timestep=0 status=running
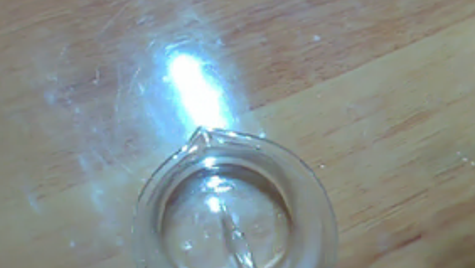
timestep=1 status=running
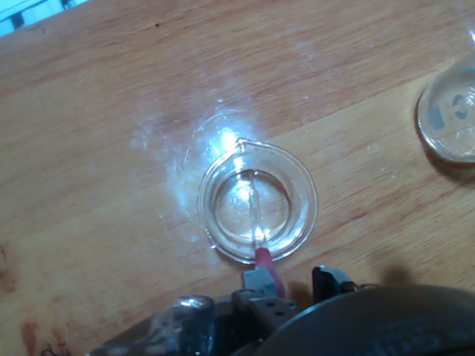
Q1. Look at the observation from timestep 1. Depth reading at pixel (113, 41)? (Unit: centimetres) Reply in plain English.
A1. The camera is 36.7 centimetres from pixel (113, 41).

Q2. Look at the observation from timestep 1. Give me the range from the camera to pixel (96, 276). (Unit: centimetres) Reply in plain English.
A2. Estimated at 34.7 centimetres.

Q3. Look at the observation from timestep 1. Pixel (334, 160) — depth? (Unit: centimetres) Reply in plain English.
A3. It's about 35.9 centimetres away.

